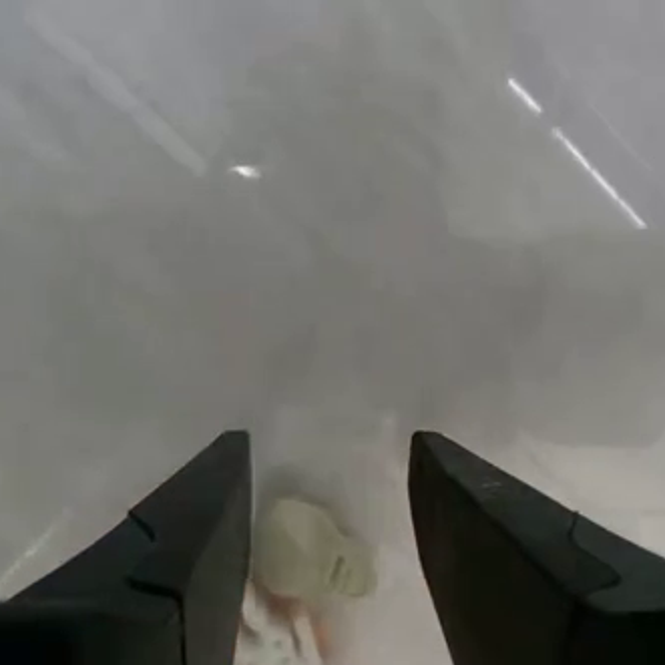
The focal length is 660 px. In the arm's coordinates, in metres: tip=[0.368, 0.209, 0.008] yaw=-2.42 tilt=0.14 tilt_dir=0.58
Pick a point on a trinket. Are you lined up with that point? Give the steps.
Trinket: at (314, 551)
Going straight down, the gripper lands at: (348, 441)
Gap right in the picture: about -0.005 m
Gap up in the picture: about -0.019 m
Picture right, in the arm's axes = (cos(yaw), sin(yaw)) = (cos(-2.42), sin(-2.42)) = (-0.751, -0.661)
Picture up, in the arm's axes = (-sin(yaw), cos(yaw)) = (0.661, -0.751)
Move = gap right * picture right + gap up * picture up = -0.005 * (-0.751, -0.661) + (-0.019) * (0.661, -0.751) = (-0.009, 0.018) m
Target = tip + move = (0.368, 0.209) + (-0.009, 0.018) = (0.359, 0.227) m
Length of the move = sqrt((-0.009)^2 + 0.018^2) = 0.02012 m
Lined up (within 0.02 m)? 0.02012 >= 0.02, so no
